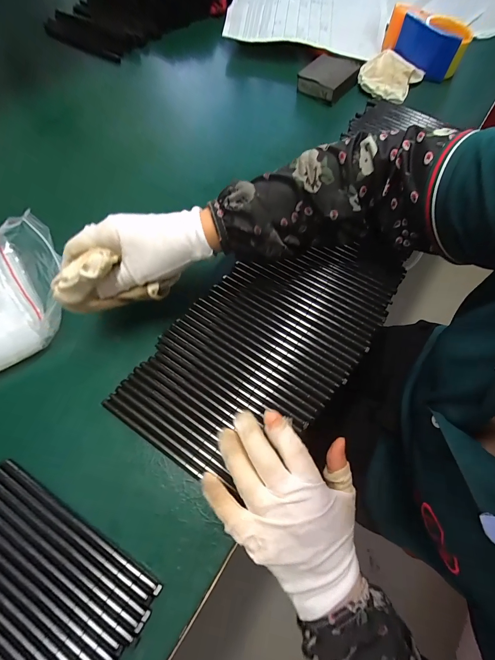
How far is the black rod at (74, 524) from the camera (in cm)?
24.4
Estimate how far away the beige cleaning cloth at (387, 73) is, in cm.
47.4
